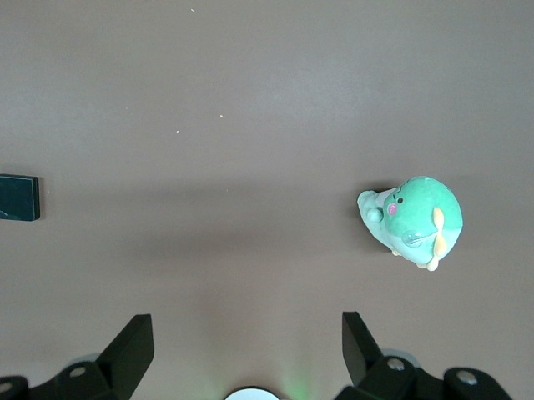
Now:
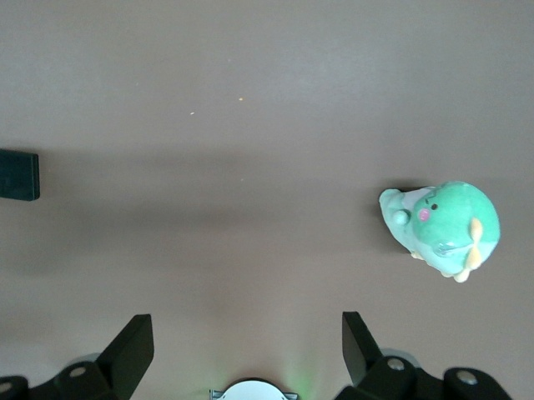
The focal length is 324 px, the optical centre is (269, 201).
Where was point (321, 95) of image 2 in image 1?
[295, 108]
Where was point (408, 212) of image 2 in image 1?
[381, 209]
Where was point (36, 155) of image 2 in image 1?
[36, 178]
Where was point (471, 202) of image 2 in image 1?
[432, 194]
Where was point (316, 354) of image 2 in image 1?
[310, 358]
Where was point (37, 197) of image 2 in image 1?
[38, 217]
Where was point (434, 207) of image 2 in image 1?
[400, 200]
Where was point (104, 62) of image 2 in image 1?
[96, 90]
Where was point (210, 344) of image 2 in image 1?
[206, 353]
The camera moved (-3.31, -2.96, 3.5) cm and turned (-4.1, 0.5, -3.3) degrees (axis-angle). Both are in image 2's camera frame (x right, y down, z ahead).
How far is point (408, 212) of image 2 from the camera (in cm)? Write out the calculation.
Match in image 1: (381, 209)
Lens distortion: small
With the camera's turn undone = (381, 209) rotated by (4.1, -0.5, 3.3) degrees = (378, 192)
Disparity in x = 378 - 408 = -30 px
Pixels from centre = 378 - 269 = 109 px
Depth = (focal length * move right - pixels from centre * move ahead) / disparity = (324 * (-3.31) - 109 * 3.5) / (-30) = (-1072.44 - 381.5) / (-30) = -1453.94 / (-30) = 48.5 cm
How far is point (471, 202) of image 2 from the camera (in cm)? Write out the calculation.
Match in image 1: (432, 194)
Lens distortion: small
With the camera's turn undone = (432, 194) rotated by (4.1, -0.5, 3.3) degrees = (430, 180)
Disparity in x = 430 - 471 = -41 px
Pixels from centre = 430 - 269 = 161 px
Depth = (focal length * move right - pixels from centre * move ahead) / disparity = (324 * (-3.31) - 161 * 3.5) / (-41) = (-1072.44 - 563.5) / (-41) = -1635.94 / (-41) = 39.9 cm
